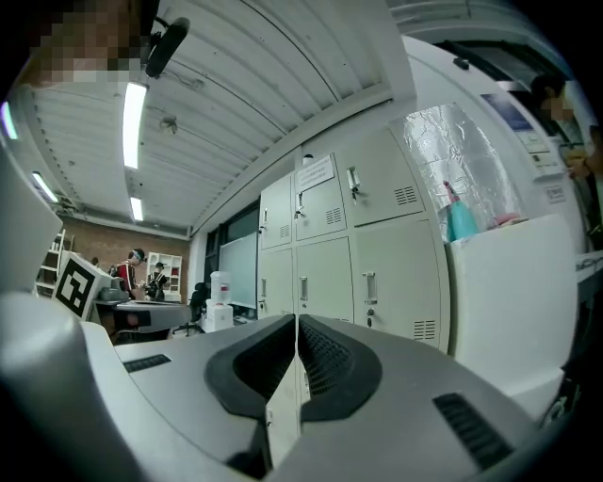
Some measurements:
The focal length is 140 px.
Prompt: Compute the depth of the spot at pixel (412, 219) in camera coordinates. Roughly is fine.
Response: Around 16 inches.

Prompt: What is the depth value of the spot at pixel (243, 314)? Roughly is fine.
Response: Approximately 99 inches.

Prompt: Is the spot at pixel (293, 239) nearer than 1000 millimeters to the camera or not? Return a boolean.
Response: true

